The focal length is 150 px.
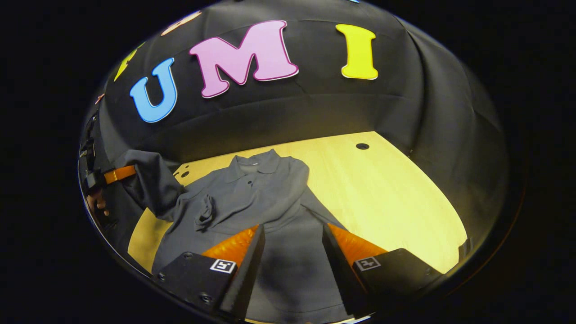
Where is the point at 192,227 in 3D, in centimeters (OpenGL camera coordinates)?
(-27.5, -20.0, -31.0)

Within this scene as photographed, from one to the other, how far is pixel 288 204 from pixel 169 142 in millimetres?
700

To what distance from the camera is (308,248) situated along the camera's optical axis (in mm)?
231

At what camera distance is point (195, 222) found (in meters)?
0.27

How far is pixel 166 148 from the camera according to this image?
0.56 m

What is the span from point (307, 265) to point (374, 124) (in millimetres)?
678

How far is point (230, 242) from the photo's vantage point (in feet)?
0.34

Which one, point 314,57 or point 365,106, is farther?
point 365,106

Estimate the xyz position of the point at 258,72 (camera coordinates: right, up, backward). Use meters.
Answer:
(-0.099, 0.348, -0.378)

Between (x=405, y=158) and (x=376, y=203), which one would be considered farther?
(x=405, y=158)

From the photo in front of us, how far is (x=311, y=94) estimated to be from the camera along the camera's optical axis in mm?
463

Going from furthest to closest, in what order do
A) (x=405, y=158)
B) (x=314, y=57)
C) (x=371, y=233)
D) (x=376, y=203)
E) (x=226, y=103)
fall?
(x=226, y=103) > (x=405, y=158) > (x=314, y=57) > (x=376, y=203) > (x=371, y=233)

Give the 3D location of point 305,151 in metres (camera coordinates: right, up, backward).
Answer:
(0.064, 0.063, -0.562)

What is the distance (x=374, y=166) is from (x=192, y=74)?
733 mm

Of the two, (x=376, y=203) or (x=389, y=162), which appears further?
(x=389, y=162)

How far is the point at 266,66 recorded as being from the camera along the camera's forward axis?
36.3 cm

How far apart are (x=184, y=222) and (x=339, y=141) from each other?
679mm

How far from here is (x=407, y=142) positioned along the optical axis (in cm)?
55.5

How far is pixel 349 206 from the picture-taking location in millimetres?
303

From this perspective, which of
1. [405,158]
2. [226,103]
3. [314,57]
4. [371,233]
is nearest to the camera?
[371,233]

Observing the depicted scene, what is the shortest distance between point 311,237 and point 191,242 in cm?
31.3

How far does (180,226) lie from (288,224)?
0.34 metres

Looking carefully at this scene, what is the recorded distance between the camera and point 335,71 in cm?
38.6
